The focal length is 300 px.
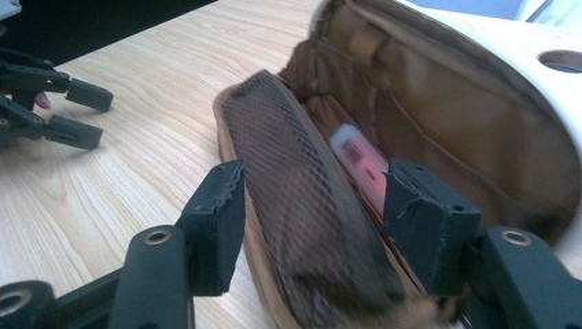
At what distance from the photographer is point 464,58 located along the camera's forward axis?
0.123 metres

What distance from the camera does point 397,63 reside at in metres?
0.161

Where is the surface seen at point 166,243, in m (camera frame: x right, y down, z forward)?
(-0.026, 0.017, 0.064)

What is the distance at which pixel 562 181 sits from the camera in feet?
0.310

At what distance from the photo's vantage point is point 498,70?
110 mm

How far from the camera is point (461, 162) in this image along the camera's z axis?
13.5 centimetres

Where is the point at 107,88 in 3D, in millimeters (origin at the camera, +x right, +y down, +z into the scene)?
(-228, -96, 371)

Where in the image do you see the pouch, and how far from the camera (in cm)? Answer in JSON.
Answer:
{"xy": [413, 137], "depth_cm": 16.3}

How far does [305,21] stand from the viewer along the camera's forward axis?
0.453m

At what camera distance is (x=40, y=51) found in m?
0.448

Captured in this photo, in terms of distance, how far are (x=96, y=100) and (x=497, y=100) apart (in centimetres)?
35.6

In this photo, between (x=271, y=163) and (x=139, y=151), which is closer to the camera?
(x=271, y=163)

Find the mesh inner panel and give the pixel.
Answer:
[302,199]

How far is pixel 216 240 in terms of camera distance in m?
0.071

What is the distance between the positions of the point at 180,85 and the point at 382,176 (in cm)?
27.0

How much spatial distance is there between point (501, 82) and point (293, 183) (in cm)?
9.6
